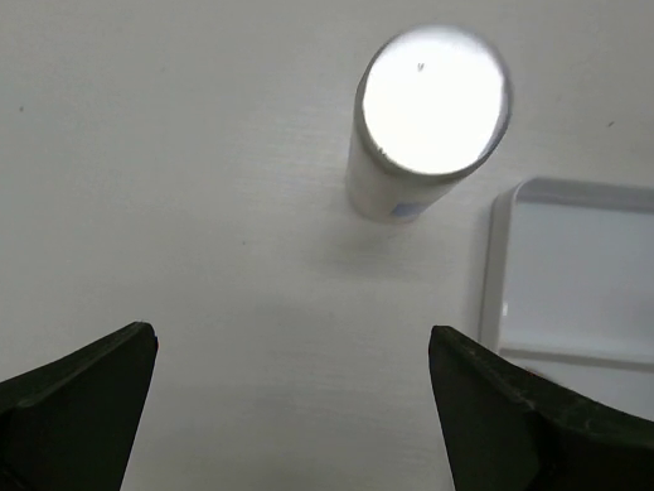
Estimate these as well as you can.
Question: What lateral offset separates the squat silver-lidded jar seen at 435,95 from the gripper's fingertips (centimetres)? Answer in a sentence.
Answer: The left/right gap between the gripper fingers and the squat silver-lidded jar seen at 435,95 measures 5.2 cm right.

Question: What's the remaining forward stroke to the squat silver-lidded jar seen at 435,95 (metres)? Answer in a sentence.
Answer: Looking down the gripper's axis, the fingertips are behind the squat silver-lidded jar seen at 435,95 by 0.087 m.

